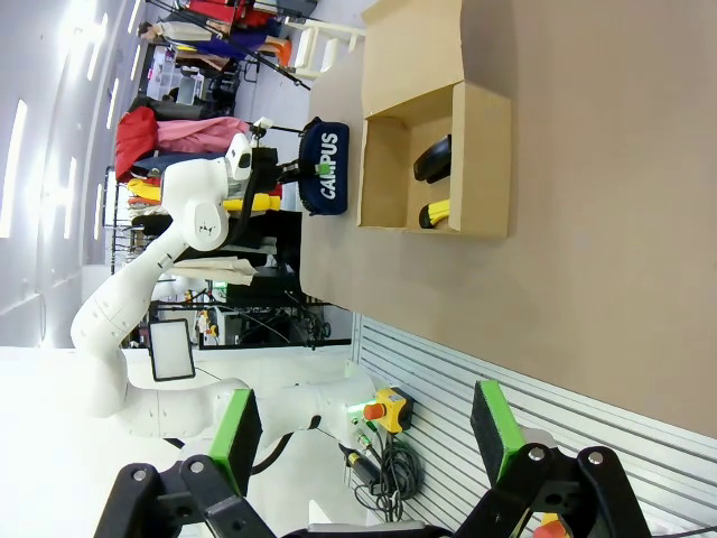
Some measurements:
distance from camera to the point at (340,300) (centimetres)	90.1
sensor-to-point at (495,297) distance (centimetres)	50.6
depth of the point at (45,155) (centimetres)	307.3
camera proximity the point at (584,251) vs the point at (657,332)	point at (657,332)
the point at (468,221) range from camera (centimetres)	45.1
